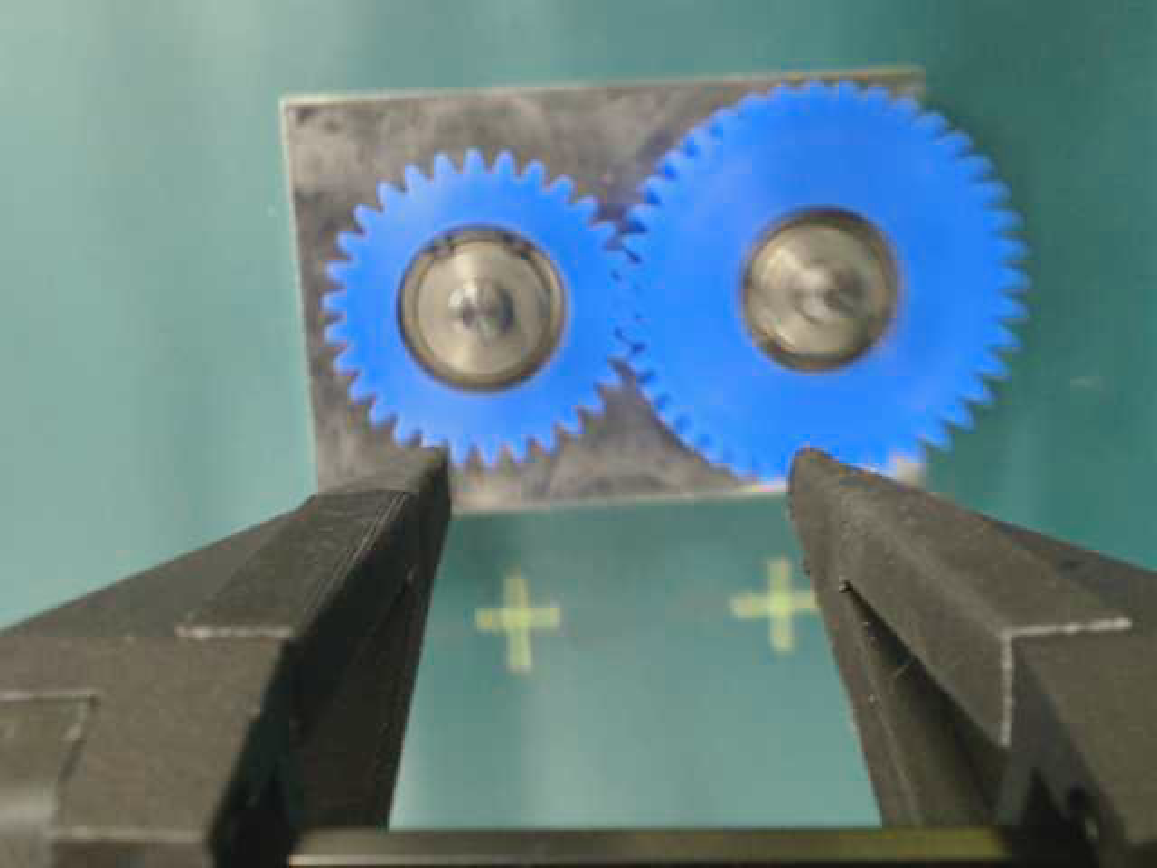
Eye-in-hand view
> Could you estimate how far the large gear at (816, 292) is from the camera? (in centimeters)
23.3 cm
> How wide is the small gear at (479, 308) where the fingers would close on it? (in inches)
2.3 in
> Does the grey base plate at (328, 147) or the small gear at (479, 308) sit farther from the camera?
The grey base plate
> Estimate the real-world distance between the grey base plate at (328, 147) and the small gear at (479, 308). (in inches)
2.8 in
